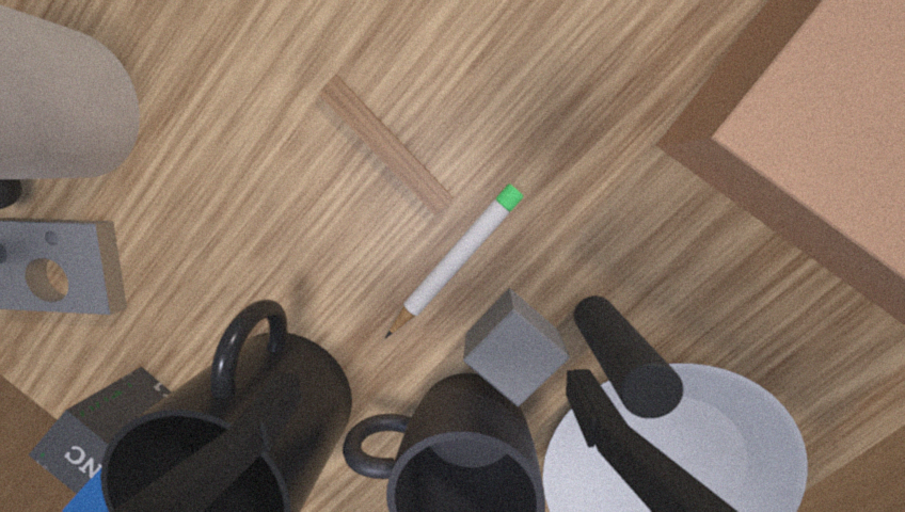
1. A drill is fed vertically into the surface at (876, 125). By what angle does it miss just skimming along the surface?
approximately 90°
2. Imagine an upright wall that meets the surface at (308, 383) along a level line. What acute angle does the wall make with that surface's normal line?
approximately 90°
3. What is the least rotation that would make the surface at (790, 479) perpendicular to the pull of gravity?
approximately 25°
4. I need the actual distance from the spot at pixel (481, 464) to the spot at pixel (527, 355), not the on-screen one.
approximately 99 millimeters
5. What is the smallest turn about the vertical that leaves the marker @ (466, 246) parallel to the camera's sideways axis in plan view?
approximately 50°
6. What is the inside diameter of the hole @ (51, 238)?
approximately 9 millimeters
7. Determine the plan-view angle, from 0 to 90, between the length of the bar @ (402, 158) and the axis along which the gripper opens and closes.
approximately 47°
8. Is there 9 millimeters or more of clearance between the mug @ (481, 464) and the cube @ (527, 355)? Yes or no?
no
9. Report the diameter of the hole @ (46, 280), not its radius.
approximately 28 millimeters
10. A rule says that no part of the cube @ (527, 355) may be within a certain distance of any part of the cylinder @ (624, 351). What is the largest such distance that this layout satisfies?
approximately 11 millimeters
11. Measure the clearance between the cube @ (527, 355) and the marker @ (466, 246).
approximately 29 millimeters
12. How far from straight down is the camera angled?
approximately 13°
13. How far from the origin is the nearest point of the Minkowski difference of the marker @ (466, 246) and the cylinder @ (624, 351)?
approximately 65 millimeters
